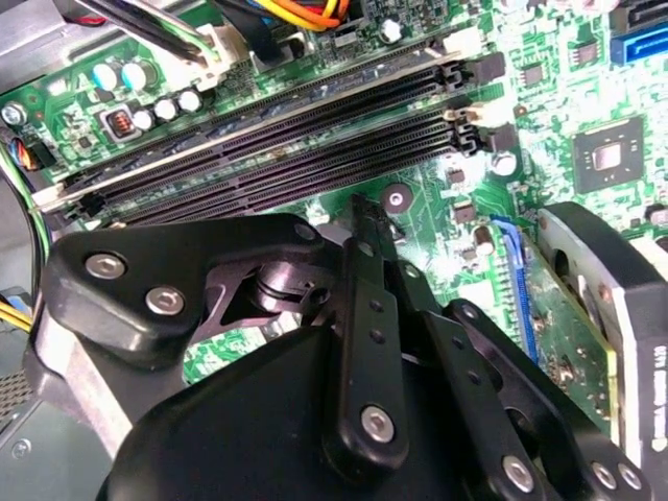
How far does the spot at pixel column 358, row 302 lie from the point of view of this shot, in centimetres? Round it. 9 centimetres
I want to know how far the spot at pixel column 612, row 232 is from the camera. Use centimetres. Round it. 10 centimetres
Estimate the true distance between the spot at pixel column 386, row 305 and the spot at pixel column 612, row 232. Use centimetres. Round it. 6 centimetres
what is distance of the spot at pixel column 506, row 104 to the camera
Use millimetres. 115 millimetres
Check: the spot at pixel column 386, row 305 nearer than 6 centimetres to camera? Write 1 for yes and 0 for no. 0
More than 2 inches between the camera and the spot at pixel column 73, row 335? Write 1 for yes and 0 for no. 1
